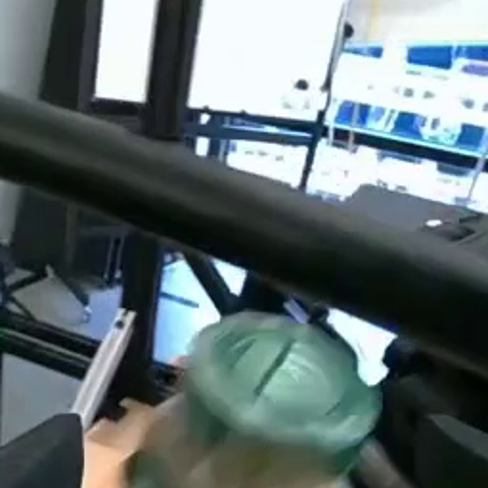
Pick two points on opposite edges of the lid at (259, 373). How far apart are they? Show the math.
Physical size ≈ 4.1 cm
Opposite edges: (194, 351), (377, 413)
Apparent size = sqrt((377 - 194)^2 + (413 - 351)^2) = 193 px
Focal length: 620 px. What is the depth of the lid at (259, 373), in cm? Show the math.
Distance = focal length * physical size / apparent size = 620 * 4.1 / 193 = 13.2 cm
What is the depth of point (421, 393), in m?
0.200
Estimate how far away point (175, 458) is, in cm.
14.4
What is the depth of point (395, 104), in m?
3.255
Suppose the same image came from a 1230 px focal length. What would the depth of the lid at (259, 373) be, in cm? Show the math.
Distance = focal length * physical size / apparent size = 1230 * 4.1 / 193 = 26.1 cm
